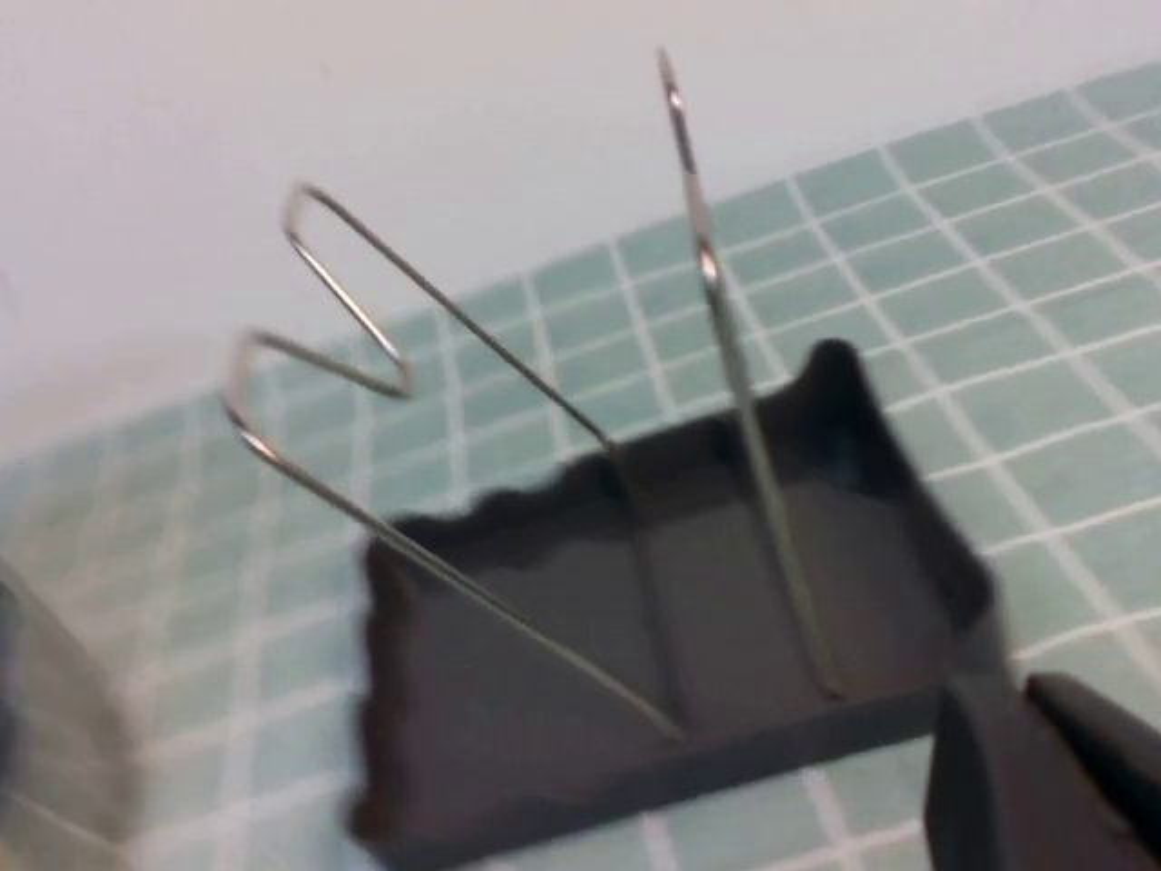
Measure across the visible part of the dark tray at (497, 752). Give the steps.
Physical size ≈ 20.6 cm
Opposite edges: (363, 753), (939, 510)
Size in the image = √((939 − 363)² + (753 − 510)²) = 625 px
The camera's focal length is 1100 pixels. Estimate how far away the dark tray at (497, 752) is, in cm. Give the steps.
Distance from the camera = focal length × physical size / size in the image = 1100 × 20.6 / 625 = 36.3 cm
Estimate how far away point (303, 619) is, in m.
0.437
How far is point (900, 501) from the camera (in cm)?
37.5
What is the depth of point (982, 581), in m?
0.321
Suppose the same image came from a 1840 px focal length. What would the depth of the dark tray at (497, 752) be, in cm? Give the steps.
Distance from the camera = focal length × physical size / size in the image = 1840 × 20.6 / 625 = 60.6 cm
